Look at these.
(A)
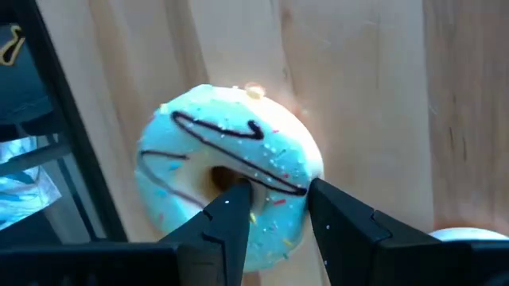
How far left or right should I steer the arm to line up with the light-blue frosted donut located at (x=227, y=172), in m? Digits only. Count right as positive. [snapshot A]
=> -0.024
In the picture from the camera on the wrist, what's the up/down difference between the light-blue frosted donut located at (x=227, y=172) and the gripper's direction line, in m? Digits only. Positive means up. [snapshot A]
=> 0.006
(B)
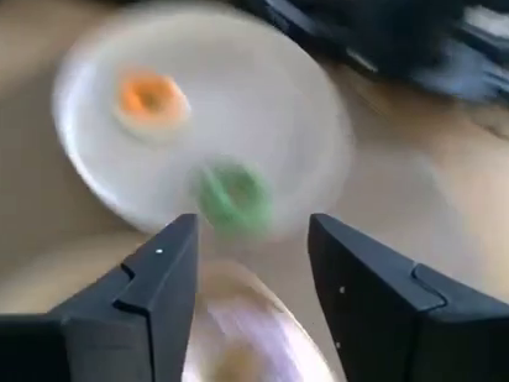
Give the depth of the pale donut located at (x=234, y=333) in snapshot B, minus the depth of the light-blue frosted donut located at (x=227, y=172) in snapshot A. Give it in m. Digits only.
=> 0.076
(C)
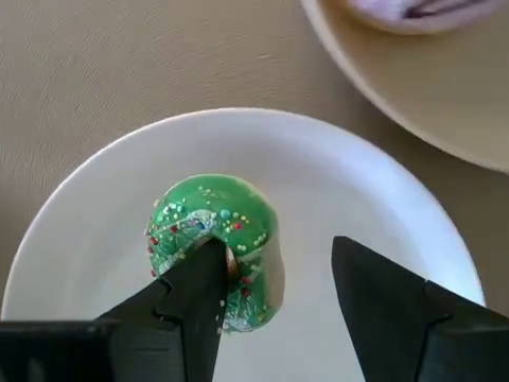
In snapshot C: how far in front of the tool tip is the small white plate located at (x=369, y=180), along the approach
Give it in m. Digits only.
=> 0.034
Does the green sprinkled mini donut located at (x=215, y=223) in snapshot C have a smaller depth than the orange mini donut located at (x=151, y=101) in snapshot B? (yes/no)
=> Yes.
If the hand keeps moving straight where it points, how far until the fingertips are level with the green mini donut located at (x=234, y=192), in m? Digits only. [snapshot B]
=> 0.132
